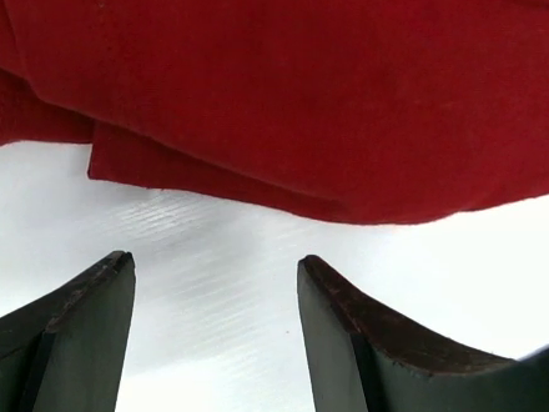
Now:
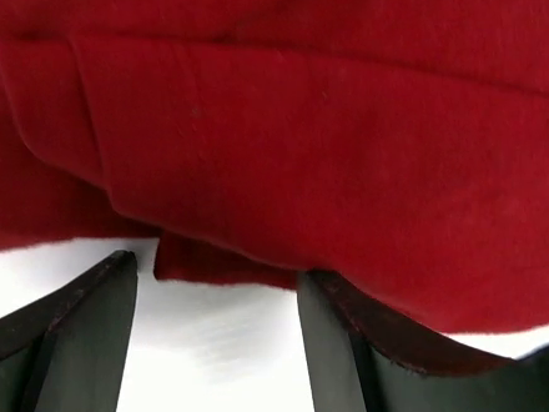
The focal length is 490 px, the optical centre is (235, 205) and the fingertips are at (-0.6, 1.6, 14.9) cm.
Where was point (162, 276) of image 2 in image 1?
[96, 176]
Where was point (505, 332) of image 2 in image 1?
[417, 222]
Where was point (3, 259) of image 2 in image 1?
out of view
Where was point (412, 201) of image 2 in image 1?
[312, 89]
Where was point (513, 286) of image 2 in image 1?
[420, 175]
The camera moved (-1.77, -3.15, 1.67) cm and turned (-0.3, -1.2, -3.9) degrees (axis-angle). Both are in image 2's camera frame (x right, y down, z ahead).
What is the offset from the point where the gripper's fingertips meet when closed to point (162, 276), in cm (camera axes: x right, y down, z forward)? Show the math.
Match in image 1: (96, 176)
Lens distortion: small
Corrected for the turn = (96, 176) rotated by (0.3, 1.2, 3.9) degrees = (109, 165)
Disparity in y = 165 - 276 = -111 px
Pixels from centre = 165 - 205 = -40 px
Depth = (focal length * move down - pixels from centre * move ahead) / disparity = (490 * (-3.15) - (-40) * 1.67) / (-111) = (-1543.5 - (-66.8)) / (-111) = -1476.7 / (-111) = 13.3 cm
Right of the camera = (x - centre x) * depth / focal length = (162 - 235) * 13.3 / 490 = -2.0 cm
Down from the camera = (y - centre y) * depth / focal length = (276 - 205) * 13.3 / 490 = 1.9 cm
Offset = (right, down, depth) - fingertips = (-2.0, 1.9, 13.3) - (-0.6, 1.6, 14.9) = (-1.4, 0.3, -1.6) cm
Between the fingers? maybe
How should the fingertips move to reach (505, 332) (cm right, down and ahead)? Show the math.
Match in image 1: (417, 222)
Lens distortion: small
Corrected for the turn = (417, 222) rotated by (0.3, 1.2, 3.9) degrees = (427, 232)
Disparity in y = 232 - 332 = -100 px
Pixels from centre = 232 - 205 = 27 px
Depth = (focal length * move down - pixels from centre * move ahead) / disparity = (490 * (-3.15) - 27 * 1.67) / (-100) = (-1543.5 - 45.09) / (-100) = -1588.59 / (-100) = 15.9 cm
Right of the camera: about 8.9 cm
Down from the camera: about 4.2 cm
Offset = (right, down, depth) - fingertips = (8.9, 4.2, 15.9) - (-0.6, 1.6, 14.9) = (9.5, 2.6, 1.0) cm
Between the fingers? no
